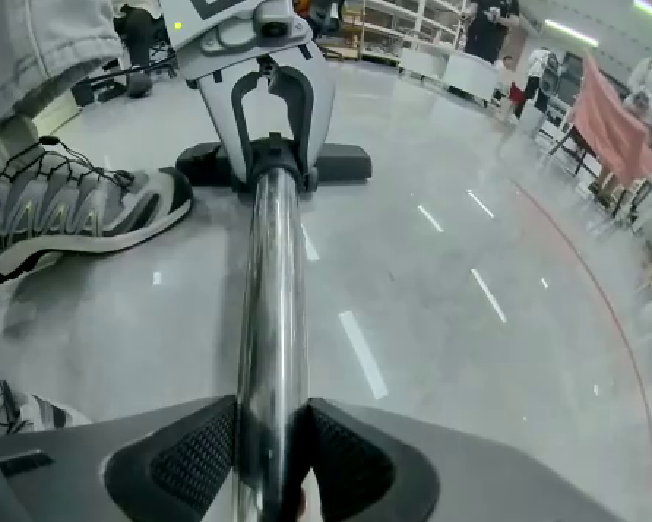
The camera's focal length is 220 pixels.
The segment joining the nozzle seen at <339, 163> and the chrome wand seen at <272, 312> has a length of 23 centimeters.
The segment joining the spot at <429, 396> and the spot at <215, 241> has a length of 23 centimeters.
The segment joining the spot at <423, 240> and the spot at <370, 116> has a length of 46 centimeters.
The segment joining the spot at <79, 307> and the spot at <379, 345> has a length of 27 centimeters.
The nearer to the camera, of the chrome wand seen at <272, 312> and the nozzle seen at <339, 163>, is the chrome wand.
